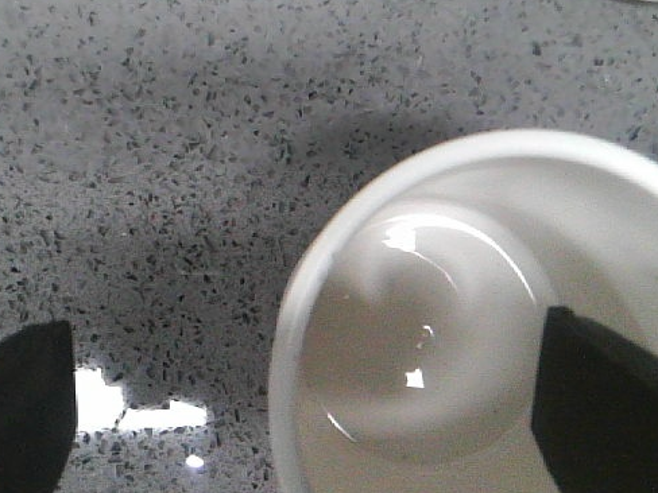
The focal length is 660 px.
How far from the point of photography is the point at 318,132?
0.661 feet

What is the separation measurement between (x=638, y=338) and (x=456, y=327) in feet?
0.19

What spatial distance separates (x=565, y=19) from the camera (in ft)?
0.69

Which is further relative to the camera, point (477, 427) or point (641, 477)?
point (477, 427)

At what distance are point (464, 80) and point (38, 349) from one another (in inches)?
6.21

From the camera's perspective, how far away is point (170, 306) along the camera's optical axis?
0.642 ft

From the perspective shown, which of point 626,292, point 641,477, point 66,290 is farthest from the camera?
point 66,290

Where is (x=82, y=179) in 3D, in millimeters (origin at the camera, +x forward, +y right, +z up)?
(194, -73, 20)

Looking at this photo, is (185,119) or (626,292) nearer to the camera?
(626,292)

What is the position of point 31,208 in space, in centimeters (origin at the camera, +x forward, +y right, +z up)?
(19.2, -8.7, 1.1)

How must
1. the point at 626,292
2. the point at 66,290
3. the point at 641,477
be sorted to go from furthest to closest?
the point at 66,290, the point at 626,292, the point at 641,477

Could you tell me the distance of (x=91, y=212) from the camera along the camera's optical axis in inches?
7.63

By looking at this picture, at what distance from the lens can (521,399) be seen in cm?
20.3

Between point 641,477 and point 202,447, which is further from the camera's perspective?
point 202,447

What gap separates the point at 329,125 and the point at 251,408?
88 mm

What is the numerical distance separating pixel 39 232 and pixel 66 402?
11.0 cm

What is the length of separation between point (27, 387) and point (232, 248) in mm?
115

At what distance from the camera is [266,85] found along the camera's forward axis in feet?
0.66

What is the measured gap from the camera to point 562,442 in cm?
9.9

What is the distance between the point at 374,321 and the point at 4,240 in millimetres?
111

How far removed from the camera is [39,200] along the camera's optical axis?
192 millimetres

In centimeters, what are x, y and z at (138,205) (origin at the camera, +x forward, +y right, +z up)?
(19.5, -5.7, 1.2)

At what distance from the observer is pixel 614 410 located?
87 millimetres
